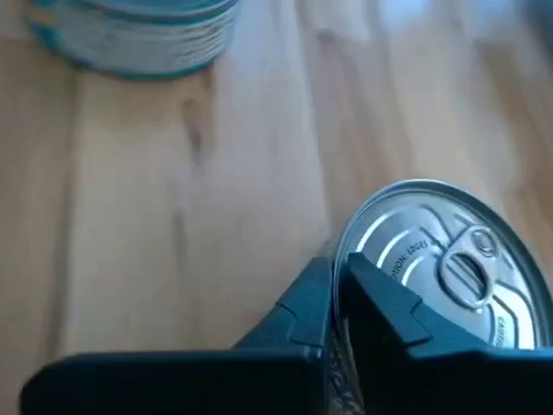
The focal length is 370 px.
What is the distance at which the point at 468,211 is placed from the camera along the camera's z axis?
0.125m

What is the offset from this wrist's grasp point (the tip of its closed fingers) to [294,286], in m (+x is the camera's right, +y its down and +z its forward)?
(-0.015, -0.001, -0.024)

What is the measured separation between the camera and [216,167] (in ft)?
0.405

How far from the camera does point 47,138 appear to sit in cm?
11.0

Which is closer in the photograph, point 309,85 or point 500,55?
point 309,85

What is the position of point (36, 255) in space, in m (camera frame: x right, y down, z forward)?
(-0.061, 0.012, 0.100)

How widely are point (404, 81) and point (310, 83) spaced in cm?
5.1

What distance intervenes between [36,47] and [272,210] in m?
0.087

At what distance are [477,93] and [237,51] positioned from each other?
0.412 feet

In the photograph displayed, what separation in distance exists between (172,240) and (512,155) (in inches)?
6.55

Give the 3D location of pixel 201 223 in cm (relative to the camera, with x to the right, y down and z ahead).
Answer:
(-2.3, 0.5, 11.6)

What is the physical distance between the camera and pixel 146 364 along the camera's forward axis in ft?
0.117

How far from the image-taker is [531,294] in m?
0.122

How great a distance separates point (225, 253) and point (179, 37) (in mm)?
68

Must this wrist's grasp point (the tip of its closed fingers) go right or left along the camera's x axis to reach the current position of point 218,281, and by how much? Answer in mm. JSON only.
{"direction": "left", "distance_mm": 36}

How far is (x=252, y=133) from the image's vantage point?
133mm

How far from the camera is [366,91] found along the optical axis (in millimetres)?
159

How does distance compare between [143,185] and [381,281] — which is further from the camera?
[143,185]

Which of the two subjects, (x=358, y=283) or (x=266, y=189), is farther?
(x=266, y=189)

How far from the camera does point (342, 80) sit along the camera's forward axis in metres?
0.156

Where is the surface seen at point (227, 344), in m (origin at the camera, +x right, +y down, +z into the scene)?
(-0.014, 0.039, 0.107)

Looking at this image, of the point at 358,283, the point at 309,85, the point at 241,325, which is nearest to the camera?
the point at 358,283

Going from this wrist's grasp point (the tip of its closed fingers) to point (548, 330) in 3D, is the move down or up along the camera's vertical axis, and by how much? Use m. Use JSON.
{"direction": "down", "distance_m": 0.023}

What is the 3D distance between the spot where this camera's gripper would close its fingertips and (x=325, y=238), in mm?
22

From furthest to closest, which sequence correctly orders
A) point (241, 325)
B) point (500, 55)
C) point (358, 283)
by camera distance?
point (500, 55) → point (241, 325) → point (358, 283)

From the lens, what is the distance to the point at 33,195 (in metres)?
0.104

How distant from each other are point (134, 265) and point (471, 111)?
0.549 feet
